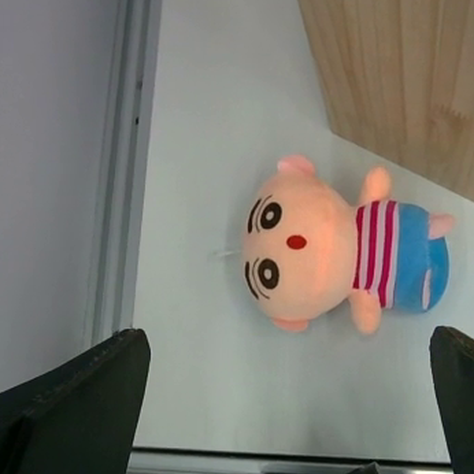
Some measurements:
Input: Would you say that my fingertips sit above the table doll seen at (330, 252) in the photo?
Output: no
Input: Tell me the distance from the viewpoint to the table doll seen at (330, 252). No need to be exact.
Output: about 400 millimetres
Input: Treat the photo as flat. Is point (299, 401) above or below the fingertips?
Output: below
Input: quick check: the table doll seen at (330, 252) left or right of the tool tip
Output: right
